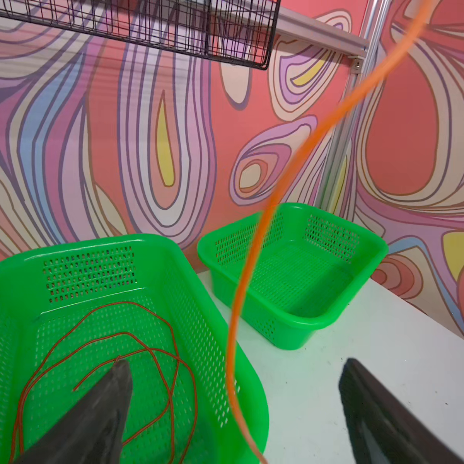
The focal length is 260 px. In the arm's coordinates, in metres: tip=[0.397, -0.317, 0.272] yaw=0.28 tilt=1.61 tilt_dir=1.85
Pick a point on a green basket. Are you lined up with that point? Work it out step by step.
Green basket: at (34, 294)
Where the gripper would land if lowered vertically: below the picture
Error right in the picture ~ -0.277 m
Error up in the picture ~ 0.251 m
Picture right, in the arm's axes = (cos(yaw), sin(yaw)) = (cos(0.28), sin(0.28)) = (0.961, 0.276)
Picture up, in the arm's axes = (-sin(yaw), cos(yaw)) = (-0.276, 0.961)
Move = error right * picture right + error up * picture up = -0.277 * (0.961, 0.276) + 0.251 * (-0.276, 0.961) = (-0.335, 0.165) m
New position = tip + move = (0.397, -0.317) + (-0.335, 0.165) = (0.062, -0.152) m
Distance to move = sqrt((-0.335)**2 + 0.165**2) = 0.373 m
Lined up (within 0.02 m)? 0.373 >= 0.02, so no
